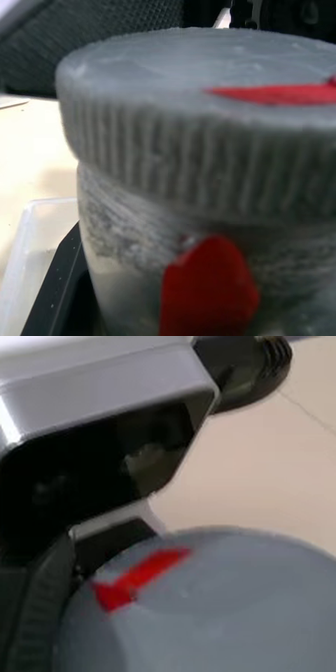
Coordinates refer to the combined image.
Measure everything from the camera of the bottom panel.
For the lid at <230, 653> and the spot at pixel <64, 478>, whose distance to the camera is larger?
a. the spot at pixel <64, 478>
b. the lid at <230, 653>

a. the spot at pixel <64, 478>

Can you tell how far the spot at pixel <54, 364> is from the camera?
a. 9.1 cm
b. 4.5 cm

a. 9.1 cm

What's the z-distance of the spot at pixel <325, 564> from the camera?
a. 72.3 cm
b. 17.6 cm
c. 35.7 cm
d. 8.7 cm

d. 8.7 cm

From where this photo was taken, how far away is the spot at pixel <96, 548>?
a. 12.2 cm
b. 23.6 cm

a. 12.2 cm

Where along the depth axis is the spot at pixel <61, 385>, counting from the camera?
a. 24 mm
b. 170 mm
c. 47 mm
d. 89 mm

d. 89 mm

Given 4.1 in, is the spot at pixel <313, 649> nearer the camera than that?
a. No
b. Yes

b. Yes

